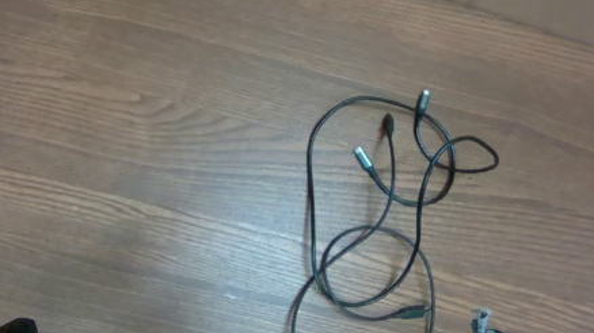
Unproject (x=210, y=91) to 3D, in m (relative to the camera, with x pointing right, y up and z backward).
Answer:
(-0.105, 0.090, -0.532)

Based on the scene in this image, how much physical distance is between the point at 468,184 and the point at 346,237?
0.184 meters

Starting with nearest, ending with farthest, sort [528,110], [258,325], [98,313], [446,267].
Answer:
[98,313] → [258,325] → [446,267] → [528,110]

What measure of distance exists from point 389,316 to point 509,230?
202 millimetres

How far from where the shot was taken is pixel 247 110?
0.538m

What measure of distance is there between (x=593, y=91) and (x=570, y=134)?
85 mm

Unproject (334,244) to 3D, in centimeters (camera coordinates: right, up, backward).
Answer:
(4.3, -9.3, -52.4)

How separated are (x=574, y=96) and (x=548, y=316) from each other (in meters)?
0.315

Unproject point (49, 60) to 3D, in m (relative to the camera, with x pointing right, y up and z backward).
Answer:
(-0.286, 0.123, -0.492)

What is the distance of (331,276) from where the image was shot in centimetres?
51.5

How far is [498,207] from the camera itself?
0.593 meters

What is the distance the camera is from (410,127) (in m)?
0.589

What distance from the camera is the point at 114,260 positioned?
1.502 ft

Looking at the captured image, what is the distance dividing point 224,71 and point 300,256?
0.797ft

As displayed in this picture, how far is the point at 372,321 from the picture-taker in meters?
0.513

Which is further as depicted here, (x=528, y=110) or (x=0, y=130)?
(x=528, y=110)

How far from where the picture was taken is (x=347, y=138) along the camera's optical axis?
22.16 inches

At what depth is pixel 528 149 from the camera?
0.626m

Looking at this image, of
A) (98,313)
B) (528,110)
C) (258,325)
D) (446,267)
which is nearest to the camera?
(98,313)

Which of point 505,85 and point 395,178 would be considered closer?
point 395,178

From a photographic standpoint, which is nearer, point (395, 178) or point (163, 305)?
point (163, 305)

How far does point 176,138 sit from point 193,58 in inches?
4.09

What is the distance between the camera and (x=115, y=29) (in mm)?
521
